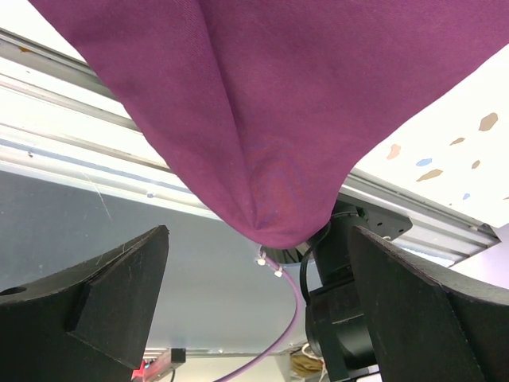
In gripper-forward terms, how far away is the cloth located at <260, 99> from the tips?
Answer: about 100 mm
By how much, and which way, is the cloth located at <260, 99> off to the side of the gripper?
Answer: right 1 mm
